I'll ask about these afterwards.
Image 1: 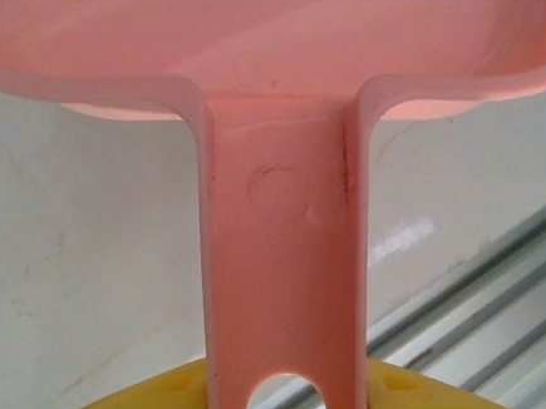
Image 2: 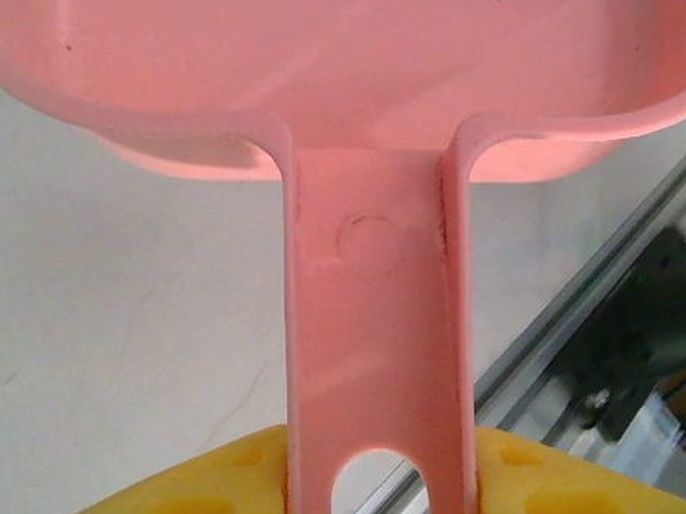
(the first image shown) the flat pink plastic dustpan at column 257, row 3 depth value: 4.4 inches
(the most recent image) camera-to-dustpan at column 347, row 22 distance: 5.0 inches
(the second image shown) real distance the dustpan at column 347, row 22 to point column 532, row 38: 1.6 inches
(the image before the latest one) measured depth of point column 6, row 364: 7.8 inches
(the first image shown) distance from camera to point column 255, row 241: 3.1 inches
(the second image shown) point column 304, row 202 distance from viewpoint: 3.4 inches
